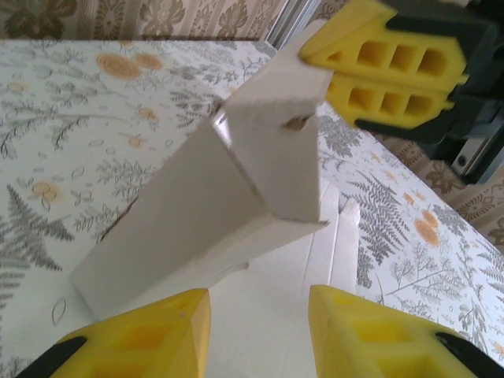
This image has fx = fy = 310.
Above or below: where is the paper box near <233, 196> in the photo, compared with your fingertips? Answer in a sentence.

The paper box near <233, 196> appears above the fingertips in the photo.

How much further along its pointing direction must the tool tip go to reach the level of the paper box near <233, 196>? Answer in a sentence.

The approach depth from the fingertips to the paper box near <233, 196> is about 0.014 meters.

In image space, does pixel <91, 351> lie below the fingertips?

Yes.

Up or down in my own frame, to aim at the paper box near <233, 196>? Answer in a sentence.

Pointing the TCP at the paper box near <233, 196> means moving it in the image up.

